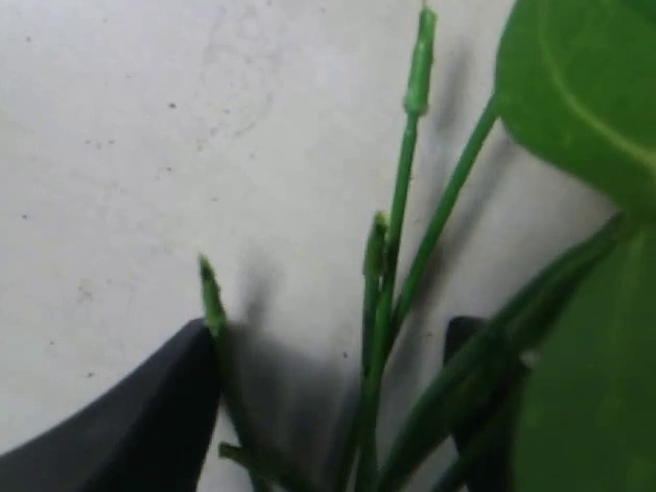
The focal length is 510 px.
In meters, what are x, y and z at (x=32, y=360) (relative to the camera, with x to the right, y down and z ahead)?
(-0.068, 0.027, 0.122)

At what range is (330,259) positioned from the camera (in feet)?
0.36

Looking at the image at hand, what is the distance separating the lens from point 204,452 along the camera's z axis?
10.6 centimetres

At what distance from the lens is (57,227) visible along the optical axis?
109mm

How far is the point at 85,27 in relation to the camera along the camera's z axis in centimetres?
9.4

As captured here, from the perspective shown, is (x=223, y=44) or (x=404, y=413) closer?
(x=223, y=44)

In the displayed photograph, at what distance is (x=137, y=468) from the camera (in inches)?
2.82

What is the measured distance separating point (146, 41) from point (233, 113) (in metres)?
0.02

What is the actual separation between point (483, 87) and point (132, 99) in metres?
0.07

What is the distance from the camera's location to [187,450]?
0.10 metres

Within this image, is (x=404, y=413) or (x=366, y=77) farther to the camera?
(x=404, y=413)

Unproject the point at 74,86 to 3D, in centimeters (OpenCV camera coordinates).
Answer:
(-4.9, -3.1, 9.8)

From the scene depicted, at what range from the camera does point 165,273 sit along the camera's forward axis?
0.371 feet

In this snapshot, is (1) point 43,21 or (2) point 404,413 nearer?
(1) point 43,21

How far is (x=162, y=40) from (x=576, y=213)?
8.8cm

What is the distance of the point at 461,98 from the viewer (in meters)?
0.10

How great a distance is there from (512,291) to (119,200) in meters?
0.09

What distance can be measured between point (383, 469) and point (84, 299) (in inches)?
3.07

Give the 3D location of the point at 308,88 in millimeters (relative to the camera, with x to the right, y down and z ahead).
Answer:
(-4, -30, 98)

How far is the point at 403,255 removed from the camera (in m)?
0.11
